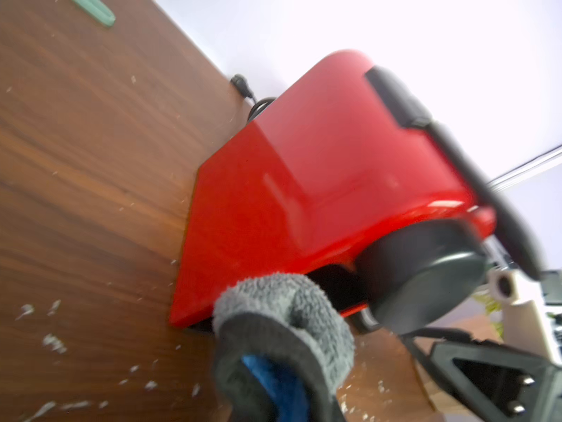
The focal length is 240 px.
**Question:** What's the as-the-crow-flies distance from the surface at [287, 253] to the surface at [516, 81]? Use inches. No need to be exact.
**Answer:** 29in

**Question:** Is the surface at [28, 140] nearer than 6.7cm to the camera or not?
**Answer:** no

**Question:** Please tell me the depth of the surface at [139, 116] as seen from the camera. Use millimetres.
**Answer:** 249mm

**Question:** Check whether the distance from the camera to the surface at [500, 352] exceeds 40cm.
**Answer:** no

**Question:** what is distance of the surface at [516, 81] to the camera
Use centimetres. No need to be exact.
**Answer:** 55cm

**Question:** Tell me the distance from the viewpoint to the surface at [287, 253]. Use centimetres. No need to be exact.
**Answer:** 13cm

